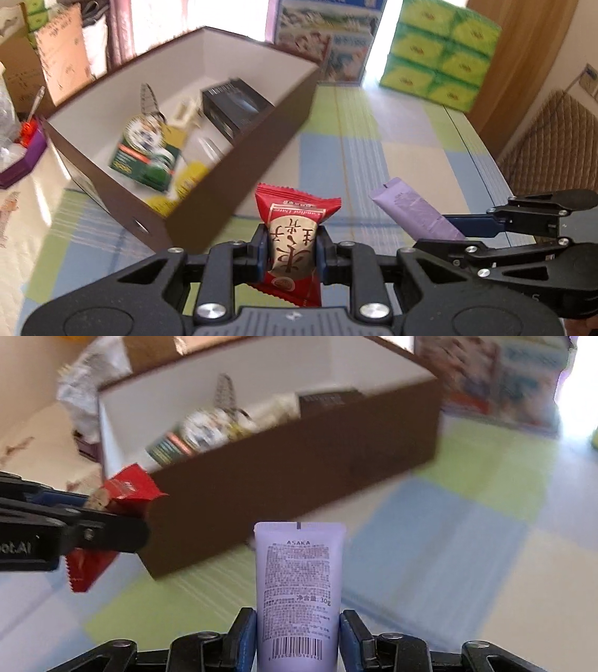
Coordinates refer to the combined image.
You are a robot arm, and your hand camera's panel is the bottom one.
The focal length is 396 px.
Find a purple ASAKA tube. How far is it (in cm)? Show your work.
Pixel: (299, 582)
Edges: (257, 624), (339, 624)
Span in the image = 339 - 257 = 82 px
Actual span ≈ 2.6 cm
Depth = focal length × actual span / span in the image = 396 × 2.6 / 82 = 12.6 cm
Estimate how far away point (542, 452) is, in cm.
43.4
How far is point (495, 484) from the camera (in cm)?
40.2
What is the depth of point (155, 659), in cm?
8.8
